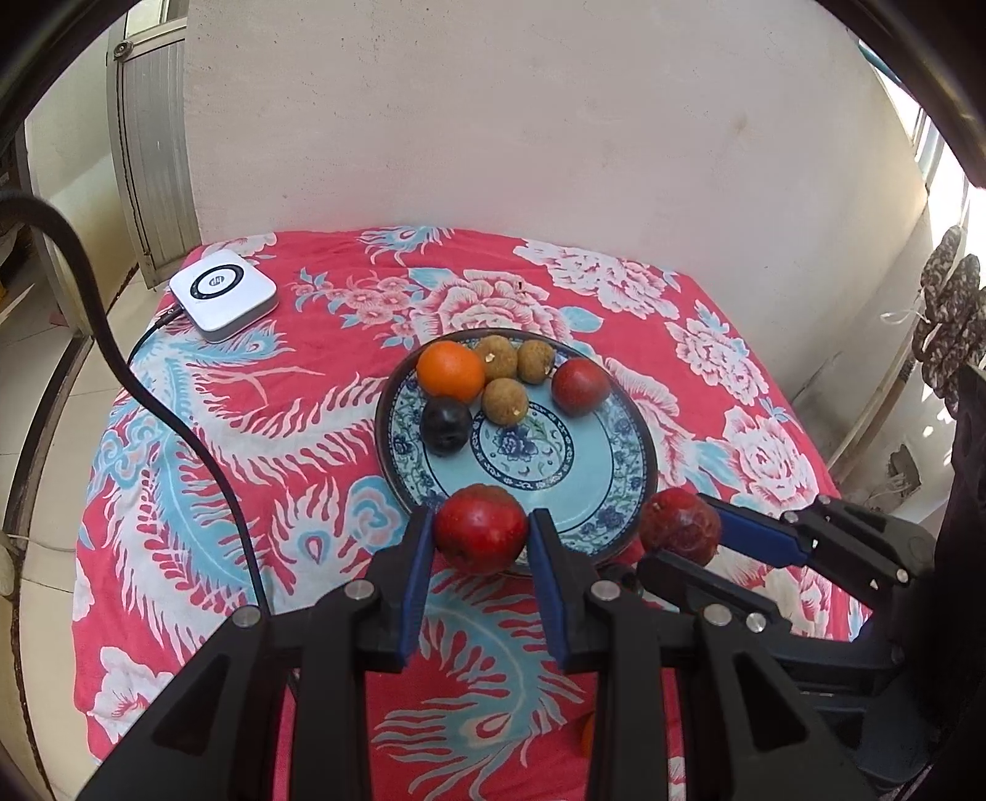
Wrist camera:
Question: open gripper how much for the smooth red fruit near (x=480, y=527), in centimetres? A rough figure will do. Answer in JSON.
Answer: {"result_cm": 3}

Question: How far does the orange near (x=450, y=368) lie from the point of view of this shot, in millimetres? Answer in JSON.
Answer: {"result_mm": 177}

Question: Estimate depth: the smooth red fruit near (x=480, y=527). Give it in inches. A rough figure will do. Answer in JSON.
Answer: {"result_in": 4}

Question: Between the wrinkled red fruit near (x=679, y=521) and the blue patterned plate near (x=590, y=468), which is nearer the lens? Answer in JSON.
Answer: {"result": "wrinkled red fruit"}

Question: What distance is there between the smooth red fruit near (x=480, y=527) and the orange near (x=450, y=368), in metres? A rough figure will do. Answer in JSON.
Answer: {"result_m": 0.09}

